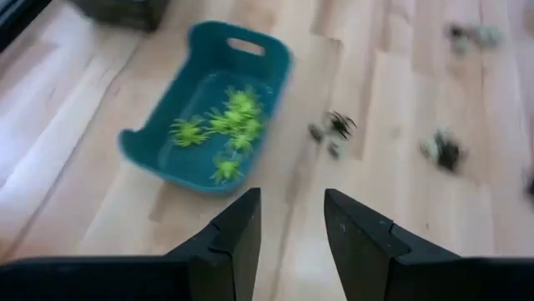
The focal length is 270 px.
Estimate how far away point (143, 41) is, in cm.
31.2
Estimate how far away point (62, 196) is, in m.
0.23
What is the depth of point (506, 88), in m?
0.32
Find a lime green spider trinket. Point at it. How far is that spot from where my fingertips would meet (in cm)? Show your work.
Where the fingertips would meet: pixel (294, 200), depth: about 11.0 cm
Lime green spider trinket: pixel (188, 135), depth: about 25.7 cm
Ahead = object depth - fingertip depth = 25.7 - 11.0 = 14.7 cm
Right of the fingertips: about -8.7 cm
Down from the fingertips: about -3.6 cm
Total distance = sqrt(ahead^2 + right^2 + down^2) = sqrt(14.7^2 + (-8.7)^2 + (-3.6)^2) = 17.5 cm
